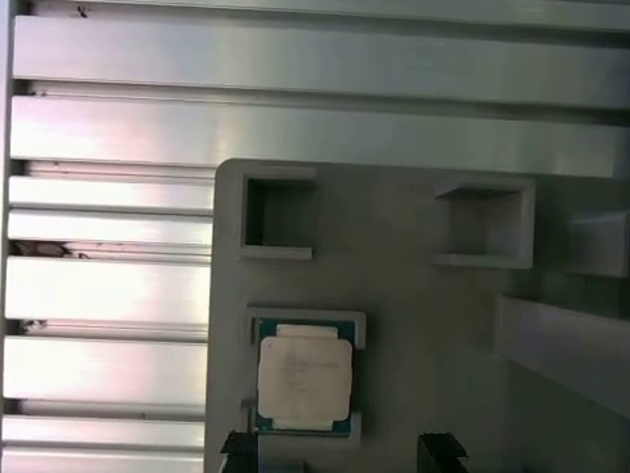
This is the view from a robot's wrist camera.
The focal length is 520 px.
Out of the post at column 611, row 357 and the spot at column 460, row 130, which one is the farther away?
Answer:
spot at column 460, row 130
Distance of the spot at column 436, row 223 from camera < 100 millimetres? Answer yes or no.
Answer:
No.
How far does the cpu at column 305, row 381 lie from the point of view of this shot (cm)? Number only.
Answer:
23.7
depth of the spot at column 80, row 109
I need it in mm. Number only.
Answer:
255
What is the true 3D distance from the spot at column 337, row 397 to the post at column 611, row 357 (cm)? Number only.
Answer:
12.0
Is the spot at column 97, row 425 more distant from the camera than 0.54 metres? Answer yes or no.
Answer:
No.
